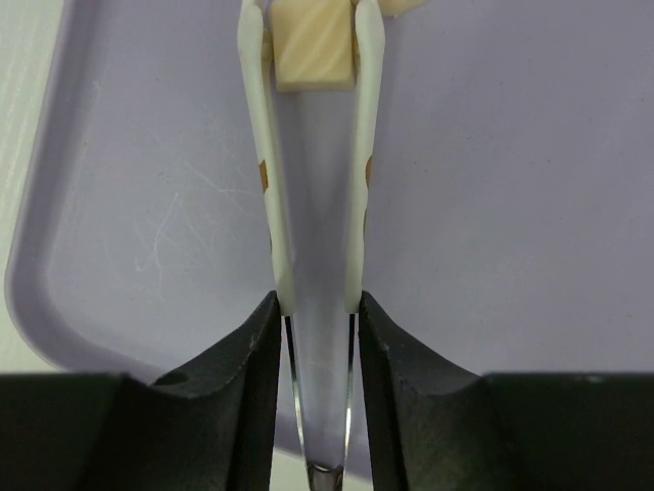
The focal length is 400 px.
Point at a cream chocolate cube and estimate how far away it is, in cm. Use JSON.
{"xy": [314, 46], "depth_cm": 12.5}
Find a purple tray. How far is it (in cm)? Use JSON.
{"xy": [511, 205], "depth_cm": 14.7}
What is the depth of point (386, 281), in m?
0.16
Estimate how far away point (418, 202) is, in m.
0.15
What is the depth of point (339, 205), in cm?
14.8
